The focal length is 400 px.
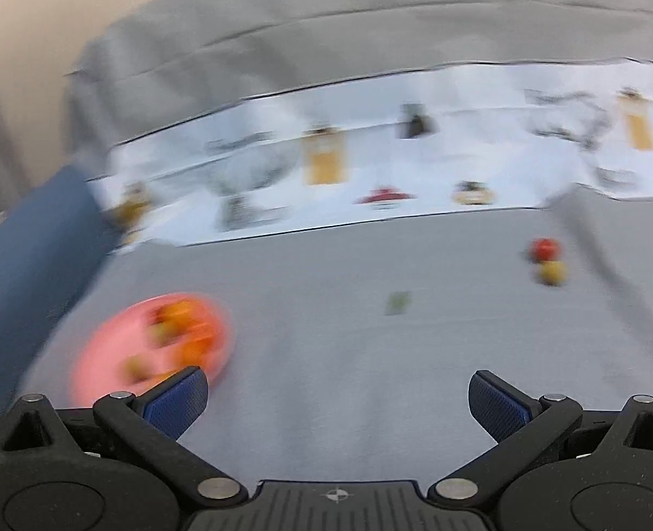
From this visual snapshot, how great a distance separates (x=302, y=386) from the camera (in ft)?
1.210

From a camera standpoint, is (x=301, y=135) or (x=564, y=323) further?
(x=301, y=135)

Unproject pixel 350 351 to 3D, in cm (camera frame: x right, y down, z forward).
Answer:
(2.4, 8.5, 39.6)

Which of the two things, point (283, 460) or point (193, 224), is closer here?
point (283, 460)

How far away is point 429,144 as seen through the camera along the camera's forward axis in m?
0.664

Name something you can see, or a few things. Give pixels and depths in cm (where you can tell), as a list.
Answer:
- printed band (397, 174)
- pink plate (100, 352): 44.0 cm

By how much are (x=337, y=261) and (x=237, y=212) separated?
0.247 metres

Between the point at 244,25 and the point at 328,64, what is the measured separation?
0.565 ft

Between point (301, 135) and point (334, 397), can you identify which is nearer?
point (334, 397)

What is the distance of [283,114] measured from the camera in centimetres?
68.9

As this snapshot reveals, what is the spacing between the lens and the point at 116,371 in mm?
418

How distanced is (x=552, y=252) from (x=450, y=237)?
0.455 ft

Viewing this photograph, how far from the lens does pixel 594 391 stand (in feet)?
0.932

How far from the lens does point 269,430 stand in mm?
335

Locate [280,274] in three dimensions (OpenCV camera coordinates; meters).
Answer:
(-0.060, 0.012, 0.527)

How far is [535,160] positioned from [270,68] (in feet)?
1.589

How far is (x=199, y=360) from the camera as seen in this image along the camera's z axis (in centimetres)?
38.9

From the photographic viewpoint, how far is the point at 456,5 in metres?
0.600
